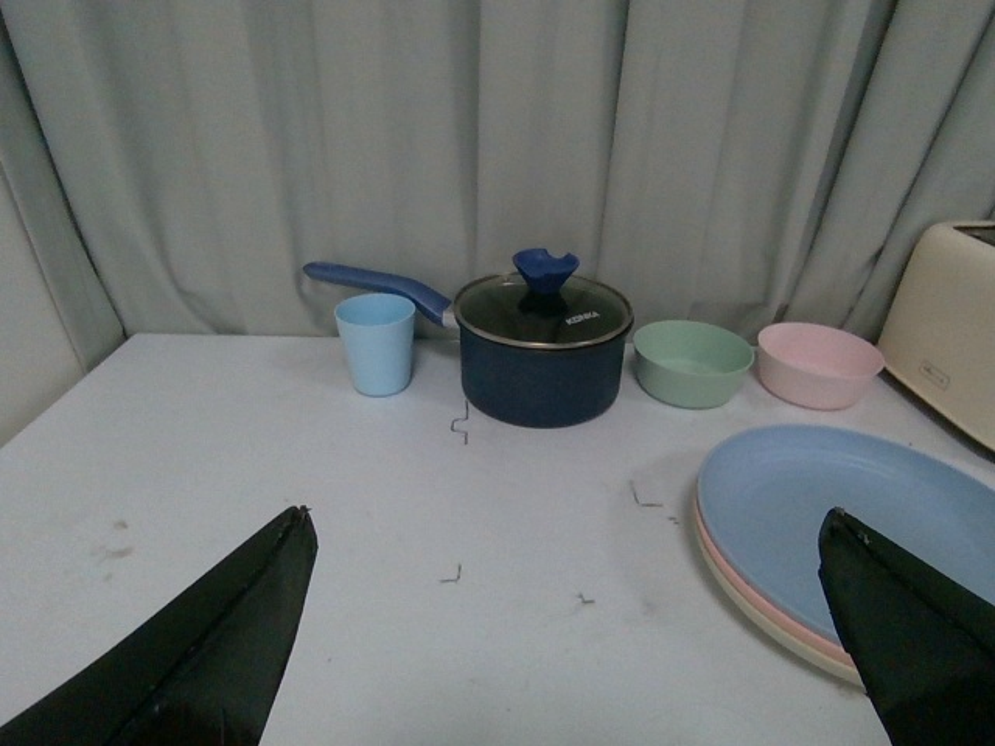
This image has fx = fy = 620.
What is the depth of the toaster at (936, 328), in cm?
61.0
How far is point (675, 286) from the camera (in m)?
0.650
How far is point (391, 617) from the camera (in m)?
0.393
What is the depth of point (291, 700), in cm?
34.5
